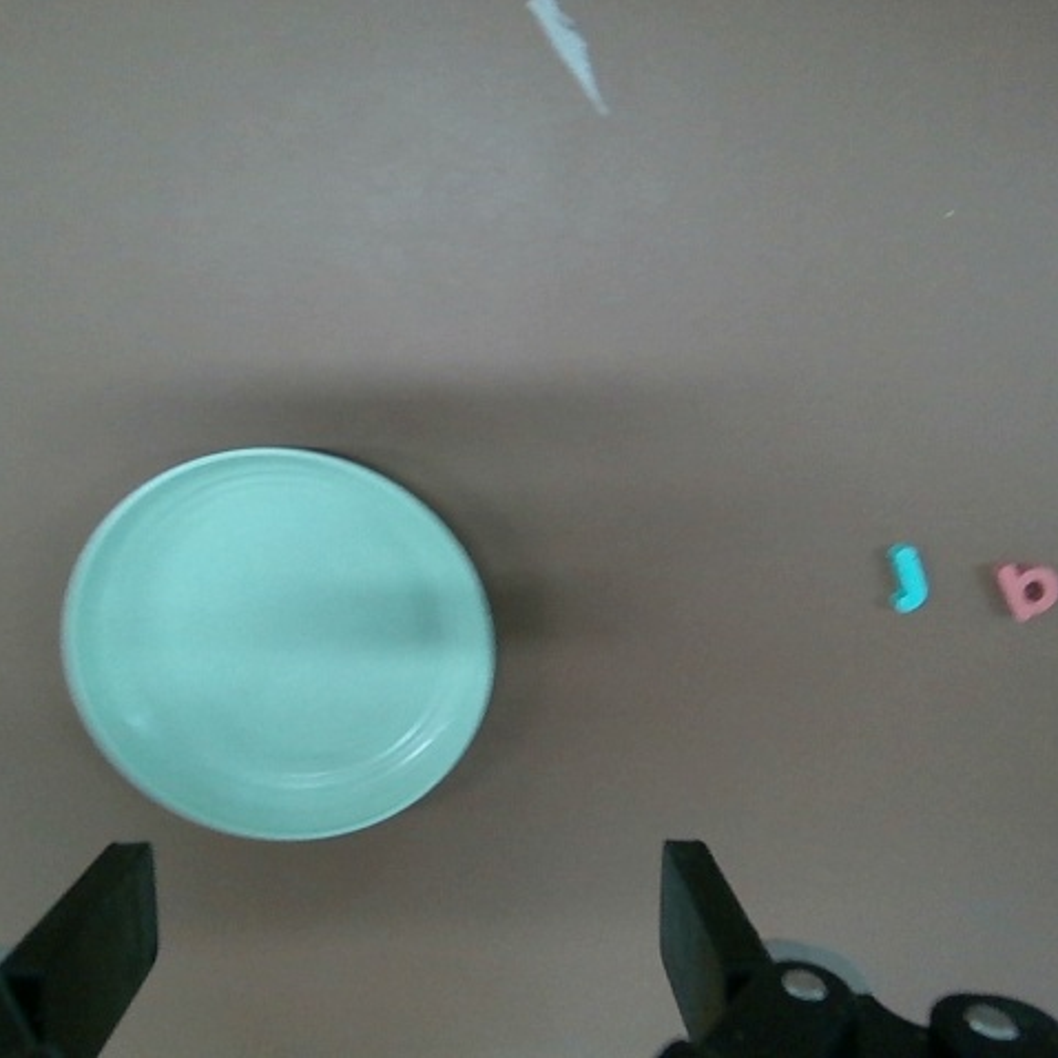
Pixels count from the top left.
Would you mind estimating how wide the green plate is? Give it in inches.
7.8 inches.
What distance separates the green plate from the camera? Give it in inches.
16.6 inches.
Please tell me the depth of the pink letter as seen from the camera. Give it in inches.
16.7 inches.
